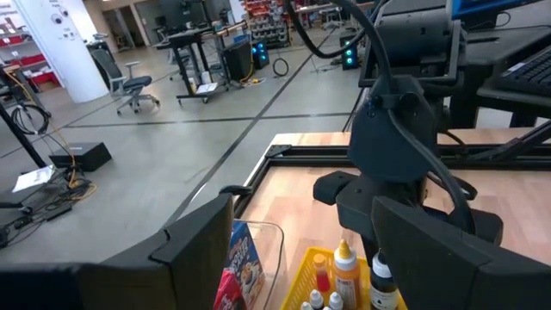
Operator: In the camera image, which side of the small dark bottle at 383,288 is the gripper on: left or right?
Robot: Left.
Operator: Hey, is the yellow tray at 303,285 at most 40 cm away from the gripper's fingertips if you measure in a straight line? Reply YES or NO.
Robot: YES.
